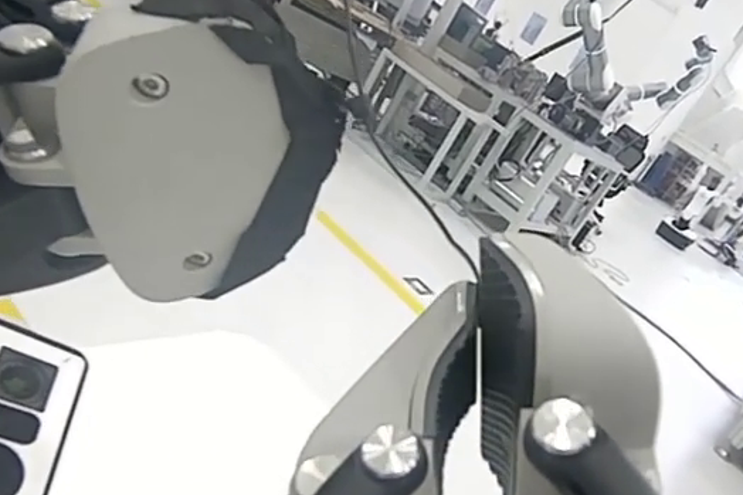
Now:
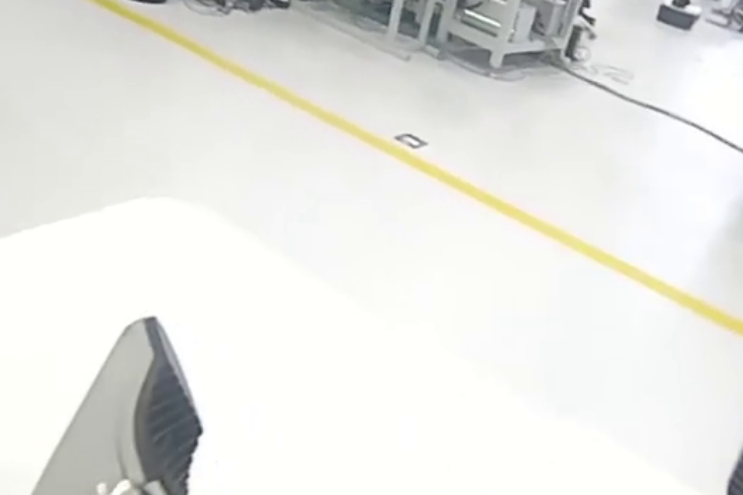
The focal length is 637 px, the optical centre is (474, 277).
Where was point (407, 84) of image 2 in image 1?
[426, 230]
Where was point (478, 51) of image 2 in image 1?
[497, 219]
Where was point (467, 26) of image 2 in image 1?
[493, 194]
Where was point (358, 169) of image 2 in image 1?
[361, 301]
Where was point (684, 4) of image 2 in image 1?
[682, 227]
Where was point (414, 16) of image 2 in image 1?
[448, 171]
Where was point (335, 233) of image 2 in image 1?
[325, 360]
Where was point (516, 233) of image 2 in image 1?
hidden
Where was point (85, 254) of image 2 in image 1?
[163, 387]
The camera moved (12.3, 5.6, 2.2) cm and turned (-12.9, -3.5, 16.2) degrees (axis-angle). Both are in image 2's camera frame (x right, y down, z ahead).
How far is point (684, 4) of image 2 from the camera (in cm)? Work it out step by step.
In image 1: (682, 227)
Lens distortion: small
Corrected for the turn = (682, 227) rotated by (12.9, 3.5, -16.2) degrees = (693, 9)
Shift in x = 693 − 684 = 9 px, too small to triangulate
Depth ≈ 625.4 cm
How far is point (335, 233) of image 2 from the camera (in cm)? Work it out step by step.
In image 1: (325, 360)
Lens distortion: small
Corrected for the turn = (325, 360) rotated by (12.9, 3.5, -16.2) degrees = (375, 250)
Shift in x = 375 − 335 = 40 px
Pixels from centre = 375 − 474 = -99 px
Depth = (focal length × move right − pixels from centre × move ahead) / shift = (637 × 12.3 − (-99) × 2.2) / 40 = (7835.1 − (-217.8)) / 40 = 8052.9 / 40 = 201.3 cm
